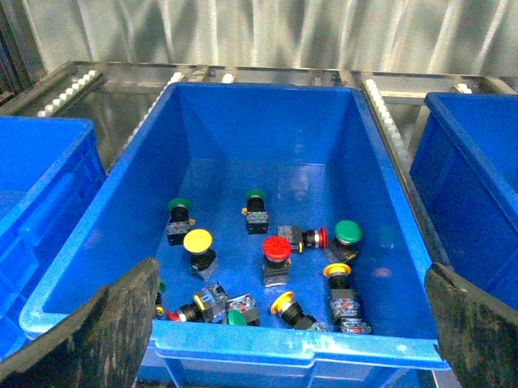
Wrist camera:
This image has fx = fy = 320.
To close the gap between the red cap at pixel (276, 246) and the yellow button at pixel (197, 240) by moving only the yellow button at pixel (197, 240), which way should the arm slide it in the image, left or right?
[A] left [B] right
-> [B] right
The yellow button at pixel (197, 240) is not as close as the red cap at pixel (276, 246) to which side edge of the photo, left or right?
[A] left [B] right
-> [B] right
